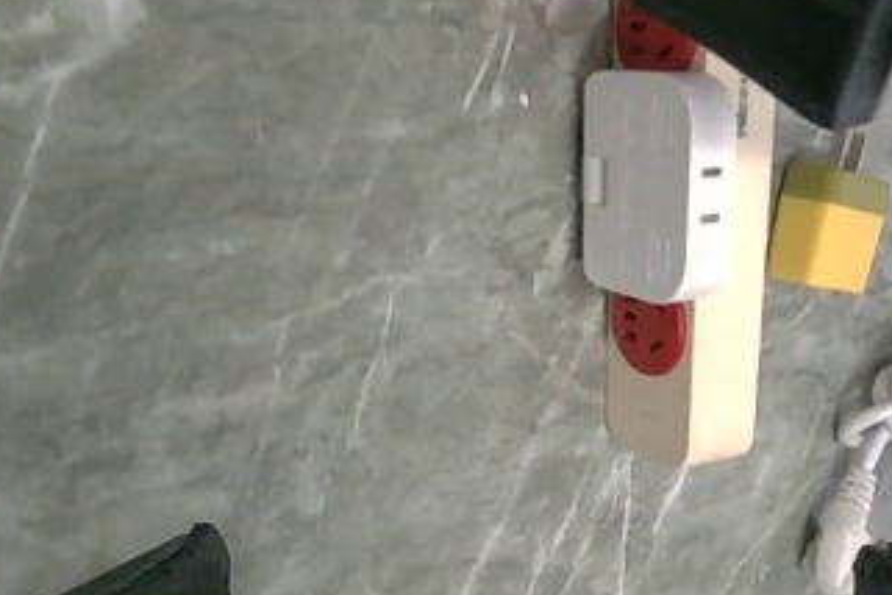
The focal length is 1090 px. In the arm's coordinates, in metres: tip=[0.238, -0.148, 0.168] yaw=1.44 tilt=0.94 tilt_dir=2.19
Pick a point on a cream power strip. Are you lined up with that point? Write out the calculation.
Cream power strip: pixel (684, 360)
Spot straight below the gripper: (89, 364)
Gap right in the picture ≈ 0.166 m
Gap up in the picture ≈ -0.018 m
Picture right, in the arm's axes = (cos(yaw), sin(yaw)) = (cos(1.44), sin(1.44)) = (0.130, 0.991)
Picture up, in the arm's axes = (-sin(yaw), cos(yaw)) = (-0.991, 0.130)
Move = gap right · picture right + gap up · picture up = 0.166 · (0.130, 0.991) + (-0.018) · (-0.991, 0.130) = (0.039, 0.162) m
Target = tip + move = (0.238, -0.148) + (0.039, 0.162) = (0.277, 0.014) m
Length of the move = √(0.039² + 0.162²) = 0.167 m
Lined up (within 0.02 m)? 0.167 ≥ 0.02, so no
